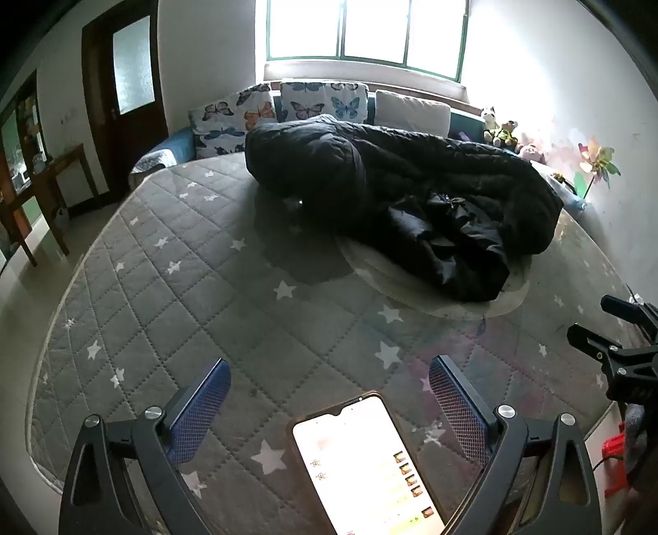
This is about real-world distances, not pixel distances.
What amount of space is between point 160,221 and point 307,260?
10.98 inches

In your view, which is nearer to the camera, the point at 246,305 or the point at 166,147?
the point at 246,305

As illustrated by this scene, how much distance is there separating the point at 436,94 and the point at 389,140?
292.1 cm

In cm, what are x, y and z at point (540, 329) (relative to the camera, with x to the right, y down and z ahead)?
(29.9, 6.7, 25.1)

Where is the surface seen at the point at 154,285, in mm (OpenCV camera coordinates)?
(-217, 5, 261)

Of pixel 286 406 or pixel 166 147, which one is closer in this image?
pixel 286 406

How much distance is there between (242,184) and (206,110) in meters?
1.588

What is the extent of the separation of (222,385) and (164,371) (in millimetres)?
149

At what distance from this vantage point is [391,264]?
1.017 ft

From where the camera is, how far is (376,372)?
21.4 cm

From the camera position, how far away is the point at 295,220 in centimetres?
36.2

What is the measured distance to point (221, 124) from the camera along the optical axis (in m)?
1.437

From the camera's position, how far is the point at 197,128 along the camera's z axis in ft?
4.596

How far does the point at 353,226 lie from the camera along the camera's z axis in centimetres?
32.4

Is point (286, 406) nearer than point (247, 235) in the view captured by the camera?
Yes

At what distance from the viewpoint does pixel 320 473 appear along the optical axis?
0.143m

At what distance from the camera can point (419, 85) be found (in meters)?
2.079
